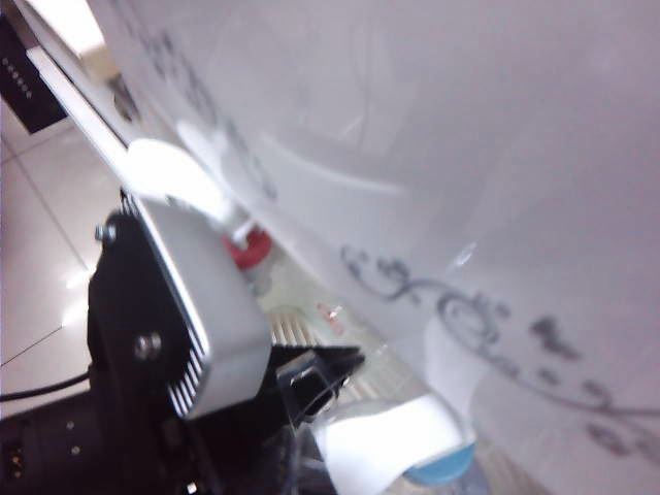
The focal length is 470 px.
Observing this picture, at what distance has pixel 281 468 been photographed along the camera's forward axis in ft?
0.26

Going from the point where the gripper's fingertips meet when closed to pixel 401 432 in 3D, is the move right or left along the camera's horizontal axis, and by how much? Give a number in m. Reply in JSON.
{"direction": "right", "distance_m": 0.025}

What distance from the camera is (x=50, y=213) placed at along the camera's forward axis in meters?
2.07

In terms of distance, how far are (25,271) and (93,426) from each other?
2.11 m

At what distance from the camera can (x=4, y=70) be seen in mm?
2511

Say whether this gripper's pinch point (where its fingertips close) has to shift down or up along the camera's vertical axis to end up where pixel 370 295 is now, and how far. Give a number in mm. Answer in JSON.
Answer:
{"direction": "up", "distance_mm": 25}

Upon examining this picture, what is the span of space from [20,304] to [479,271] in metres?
2.17

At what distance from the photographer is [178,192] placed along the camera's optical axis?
0.17 m

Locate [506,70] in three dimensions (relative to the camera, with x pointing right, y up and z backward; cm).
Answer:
(1.7, 1.8, -4.8)

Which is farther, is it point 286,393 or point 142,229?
point 286,393

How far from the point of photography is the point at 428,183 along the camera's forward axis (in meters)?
0.07

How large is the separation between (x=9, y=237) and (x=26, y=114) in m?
1.12

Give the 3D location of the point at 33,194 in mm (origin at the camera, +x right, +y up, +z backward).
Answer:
(-1378, 236, -2147)

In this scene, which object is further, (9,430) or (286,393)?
(286,393)

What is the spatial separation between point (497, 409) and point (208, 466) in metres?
0.11

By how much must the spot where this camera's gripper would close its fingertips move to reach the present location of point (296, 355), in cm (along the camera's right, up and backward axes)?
(-0.9, -1.2, -11.6)

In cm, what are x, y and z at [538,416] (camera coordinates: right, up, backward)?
(3.5, -3.0, -8.2)

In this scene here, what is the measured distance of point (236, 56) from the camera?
0.309 ft

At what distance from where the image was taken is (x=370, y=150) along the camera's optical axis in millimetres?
75

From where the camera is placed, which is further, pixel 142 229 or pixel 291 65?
pixel 142 229

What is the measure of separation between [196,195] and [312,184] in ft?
0.29

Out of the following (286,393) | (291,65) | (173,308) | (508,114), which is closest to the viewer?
(508,114)

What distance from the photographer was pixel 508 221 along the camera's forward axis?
0.197ft

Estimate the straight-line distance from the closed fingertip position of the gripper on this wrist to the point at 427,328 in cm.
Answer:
3.4

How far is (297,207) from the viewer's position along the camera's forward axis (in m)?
0.12

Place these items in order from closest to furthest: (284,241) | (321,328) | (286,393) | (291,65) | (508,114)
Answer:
1. (508,114)
2. (291,65)
3. (284,241)
4. (286,393)
5. (321,328)

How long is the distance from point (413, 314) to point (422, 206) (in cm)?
3.2
